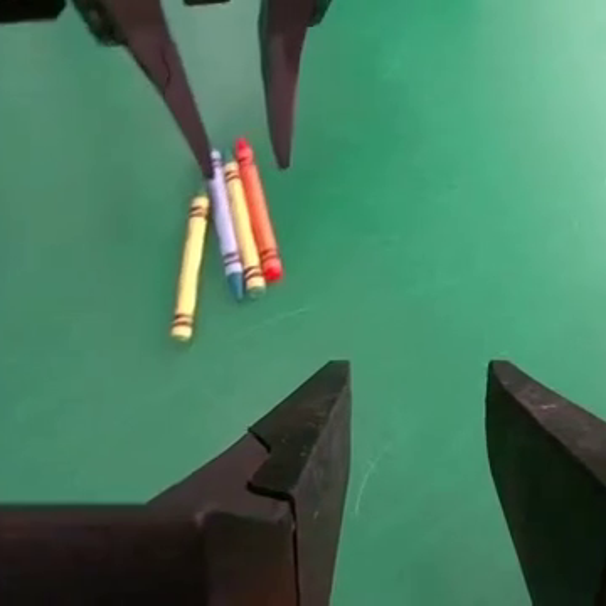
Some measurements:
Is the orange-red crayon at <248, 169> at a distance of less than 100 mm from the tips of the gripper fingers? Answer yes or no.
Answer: No.
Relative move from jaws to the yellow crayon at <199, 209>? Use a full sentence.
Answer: Expressed in the hand's own frame, the displacement to the yellow crayon at <199, 209> is 100 mm to the left, 1 mm up and 182 mm forward.
